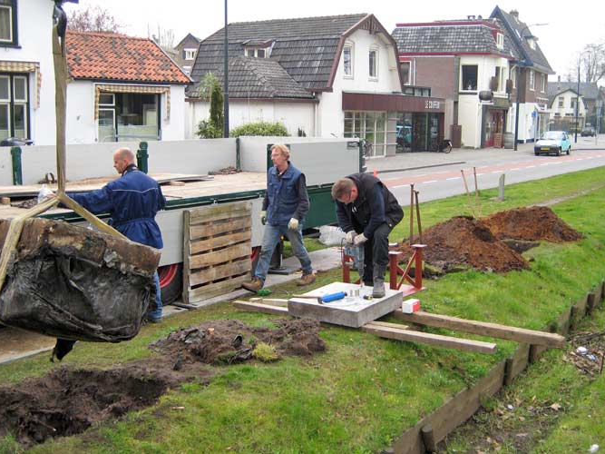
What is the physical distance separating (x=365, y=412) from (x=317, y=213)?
5.88 m

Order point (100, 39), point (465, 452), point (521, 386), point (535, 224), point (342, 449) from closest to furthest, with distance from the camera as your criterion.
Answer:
point (342, 449)
point (465, 452)
point (521, 386)
point (535, 224)
point (100, 39)

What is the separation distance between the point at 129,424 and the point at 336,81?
109ft

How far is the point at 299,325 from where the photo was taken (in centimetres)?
787

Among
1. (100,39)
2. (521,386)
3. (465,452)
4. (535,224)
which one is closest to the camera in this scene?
(465,452)

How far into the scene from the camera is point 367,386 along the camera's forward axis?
6.96m

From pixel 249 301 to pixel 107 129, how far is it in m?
19.9

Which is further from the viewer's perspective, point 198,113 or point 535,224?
point 198,113

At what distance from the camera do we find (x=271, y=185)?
10082 millimetres

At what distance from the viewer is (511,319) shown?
32.0 ft

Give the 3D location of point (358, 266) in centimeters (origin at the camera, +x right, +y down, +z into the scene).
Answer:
(69, 48, 936)

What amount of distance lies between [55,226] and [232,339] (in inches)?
106

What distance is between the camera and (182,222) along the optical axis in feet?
30.6

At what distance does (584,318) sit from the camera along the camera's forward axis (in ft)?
38.3

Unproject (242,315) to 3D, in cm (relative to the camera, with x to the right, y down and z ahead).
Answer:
(-69, 102, 879)

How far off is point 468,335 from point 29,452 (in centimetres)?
526

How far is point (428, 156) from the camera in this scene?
4428 centimetres

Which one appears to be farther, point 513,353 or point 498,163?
point 498,163

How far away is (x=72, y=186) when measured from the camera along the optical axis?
379 inches

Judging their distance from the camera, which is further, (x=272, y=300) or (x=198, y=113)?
(x=198, y=113)

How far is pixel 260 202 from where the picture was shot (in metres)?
10.8

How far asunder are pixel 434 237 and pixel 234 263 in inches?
156

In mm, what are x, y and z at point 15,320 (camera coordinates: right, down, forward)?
(-1874, 608, 4977)
